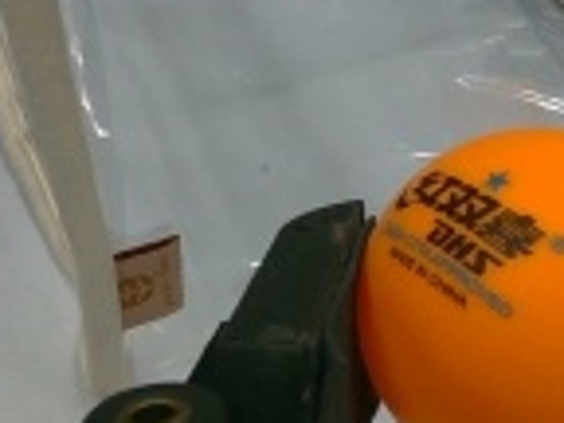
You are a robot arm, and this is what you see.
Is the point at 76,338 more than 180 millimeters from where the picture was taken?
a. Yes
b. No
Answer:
a
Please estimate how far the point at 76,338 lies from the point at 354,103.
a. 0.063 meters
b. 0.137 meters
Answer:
b
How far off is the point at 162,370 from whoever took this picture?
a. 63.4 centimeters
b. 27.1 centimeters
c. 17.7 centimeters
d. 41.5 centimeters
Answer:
b
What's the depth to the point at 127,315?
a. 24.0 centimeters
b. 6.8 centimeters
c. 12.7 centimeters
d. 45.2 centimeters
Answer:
a
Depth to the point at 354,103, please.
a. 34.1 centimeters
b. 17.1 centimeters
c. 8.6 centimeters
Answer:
a
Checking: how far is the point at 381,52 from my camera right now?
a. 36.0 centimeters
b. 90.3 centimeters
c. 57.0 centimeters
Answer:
a
